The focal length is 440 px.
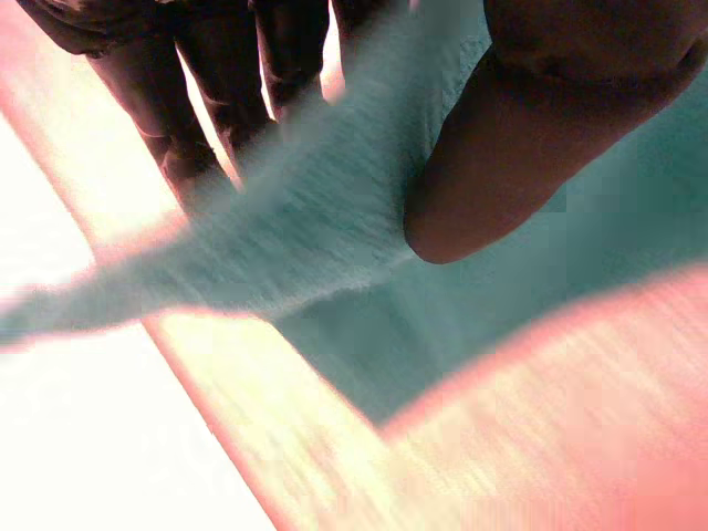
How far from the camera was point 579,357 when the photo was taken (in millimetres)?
530

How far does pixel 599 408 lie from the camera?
1.696ft

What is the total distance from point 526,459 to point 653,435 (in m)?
0.147

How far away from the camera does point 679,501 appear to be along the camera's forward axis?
487 millimetres

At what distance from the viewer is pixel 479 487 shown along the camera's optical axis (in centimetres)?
53.1

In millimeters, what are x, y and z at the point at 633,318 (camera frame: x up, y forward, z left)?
(-59, 525, -339)

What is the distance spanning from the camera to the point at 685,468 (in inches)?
19.31

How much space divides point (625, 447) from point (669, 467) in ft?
0.158

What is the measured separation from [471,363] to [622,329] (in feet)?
0.607

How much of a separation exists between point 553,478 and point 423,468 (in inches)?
6.10

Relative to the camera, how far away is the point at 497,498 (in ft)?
1.721

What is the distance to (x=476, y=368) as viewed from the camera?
55.2cm

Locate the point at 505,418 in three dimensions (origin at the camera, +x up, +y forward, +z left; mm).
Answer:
(-186, 536, -186)

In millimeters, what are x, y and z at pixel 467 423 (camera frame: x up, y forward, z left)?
(-194, 544, -141)

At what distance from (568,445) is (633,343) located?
14.6 centimetres

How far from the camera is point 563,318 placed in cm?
54.0

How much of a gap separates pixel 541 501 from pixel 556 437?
7.8cm

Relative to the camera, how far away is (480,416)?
0.542 meters
